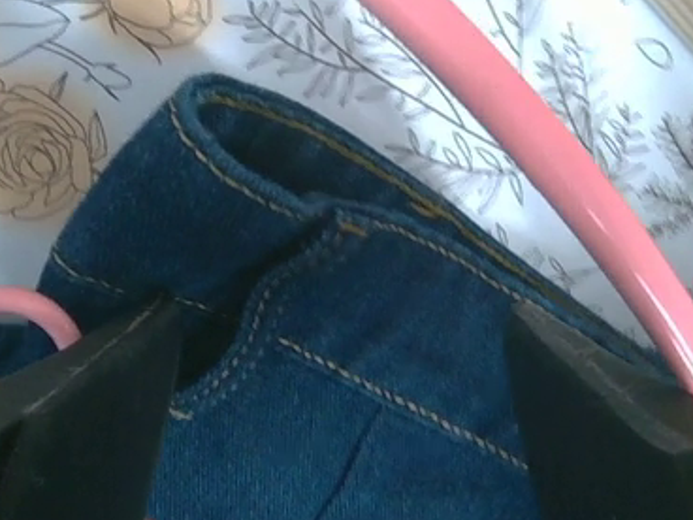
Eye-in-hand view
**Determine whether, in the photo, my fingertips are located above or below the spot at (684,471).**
above

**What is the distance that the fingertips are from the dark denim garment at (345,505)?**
5.4 cm

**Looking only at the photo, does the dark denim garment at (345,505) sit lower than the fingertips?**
yes

